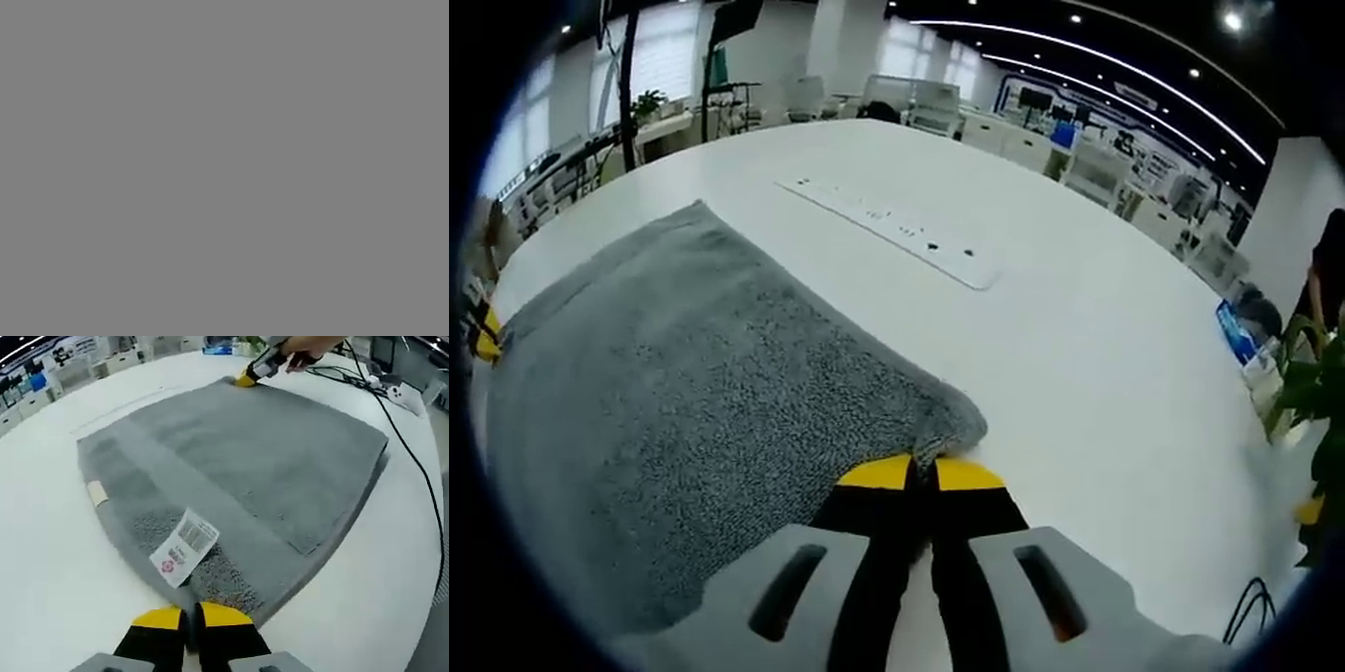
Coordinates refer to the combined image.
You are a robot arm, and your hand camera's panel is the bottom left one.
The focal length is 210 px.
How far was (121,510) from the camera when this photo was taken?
0.549 ft

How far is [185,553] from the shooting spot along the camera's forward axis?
5.34 inches

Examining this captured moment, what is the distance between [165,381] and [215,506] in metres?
0.470

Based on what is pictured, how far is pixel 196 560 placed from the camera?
0.429 feet

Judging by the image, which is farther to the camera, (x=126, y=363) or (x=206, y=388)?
(x=126, y=363)

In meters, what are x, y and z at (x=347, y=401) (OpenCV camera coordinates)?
(0.279, -0.227, 0.372)

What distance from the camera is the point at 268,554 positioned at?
0.135 metres

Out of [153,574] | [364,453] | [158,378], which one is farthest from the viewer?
[158,378]

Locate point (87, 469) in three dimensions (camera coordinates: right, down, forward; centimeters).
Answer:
(-16.4, -4.3, 21.3)

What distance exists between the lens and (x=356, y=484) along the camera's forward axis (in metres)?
0.178

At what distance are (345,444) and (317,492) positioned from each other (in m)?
0.105

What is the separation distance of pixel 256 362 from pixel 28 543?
1.453ft

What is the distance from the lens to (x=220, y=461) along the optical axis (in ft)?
0.674

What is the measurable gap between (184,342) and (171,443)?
2.908m

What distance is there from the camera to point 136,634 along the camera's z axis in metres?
0.069

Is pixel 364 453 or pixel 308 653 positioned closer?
pixel 308 653

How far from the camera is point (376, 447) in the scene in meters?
0.219

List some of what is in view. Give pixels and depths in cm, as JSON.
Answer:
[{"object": "towel", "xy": [242, 417], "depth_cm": 27.4}]
